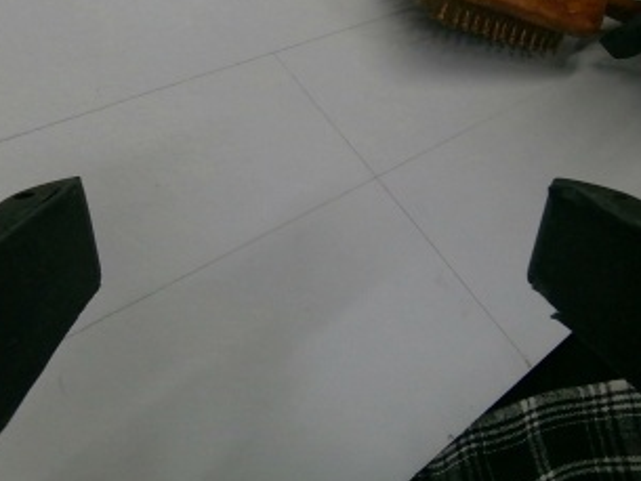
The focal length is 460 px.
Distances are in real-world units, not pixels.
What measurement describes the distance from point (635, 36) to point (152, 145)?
0.289m

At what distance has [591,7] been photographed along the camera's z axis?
0.902 feet

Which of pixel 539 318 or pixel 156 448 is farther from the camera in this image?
pixel 539 318

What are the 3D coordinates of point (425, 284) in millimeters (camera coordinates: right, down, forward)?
(45, 19, 205)

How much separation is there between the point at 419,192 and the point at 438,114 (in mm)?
57

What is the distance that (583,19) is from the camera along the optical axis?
0.273 m

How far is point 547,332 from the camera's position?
21.0cm

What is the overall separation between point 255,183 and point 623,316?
155 mm

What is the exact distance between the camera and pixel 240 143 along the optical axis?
21.4 centimetres

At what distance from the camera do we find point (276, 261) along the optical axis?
191 mm

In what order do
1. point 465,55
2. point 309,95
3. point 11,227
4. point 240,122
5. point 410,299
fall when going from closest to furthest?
point 11,227
point 410,299
point 240,122
point 309,95
point 465,55

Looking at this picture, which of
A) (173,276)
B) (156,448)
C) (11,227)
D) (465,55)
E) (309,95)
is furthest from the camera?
(465,55)

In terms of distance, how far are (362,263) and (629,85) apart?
244 mm

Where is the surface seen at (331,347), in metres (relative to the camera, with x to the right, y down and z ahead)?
(0.004, 0.042, 0.180)

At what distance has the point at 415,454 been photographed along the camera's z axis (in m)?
0.170

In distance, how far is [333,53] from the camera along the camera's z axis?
26.0 centimetres

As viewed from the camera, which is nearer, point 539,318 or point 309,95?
point 539,318

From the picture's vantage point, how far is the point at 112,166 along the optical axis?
0.627 ft

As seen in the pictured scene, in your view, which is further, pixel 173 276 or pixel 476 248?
pixel 476 248

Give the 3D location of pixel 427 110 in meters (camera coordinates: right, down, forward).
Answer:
(0.059, -0.072, 0.257)

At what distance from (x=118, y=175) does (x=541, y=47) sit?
270 mm

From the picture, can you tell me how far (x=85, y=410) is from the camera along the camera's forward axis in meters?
0.147
